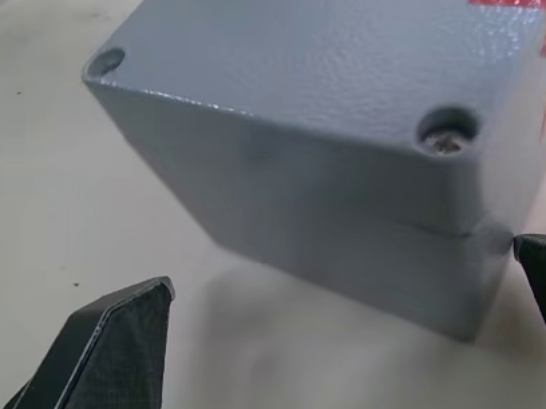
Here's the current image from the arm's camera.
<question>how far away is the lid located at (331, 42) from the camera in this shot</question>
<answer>About 3.2 inches</answer>
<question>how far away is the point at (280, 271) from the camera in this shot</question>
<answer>About 5.1 inches</answer>
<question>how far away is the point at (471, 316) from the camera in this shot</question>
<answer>About 3.8 inches</answer>
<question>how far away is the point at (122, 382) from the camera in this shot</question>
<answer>About 3.1 inches</answer>
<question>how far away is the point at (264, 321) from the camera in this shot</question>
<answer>About 4.8 inches</answer>
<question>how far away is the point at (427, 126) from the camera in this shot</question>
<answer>About 2.6 inches</answer>
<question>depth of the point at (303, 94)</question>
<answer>About 3.0 inches</answer>
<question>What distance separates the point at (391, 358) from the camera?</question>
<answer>About 4.3 inches</answer>
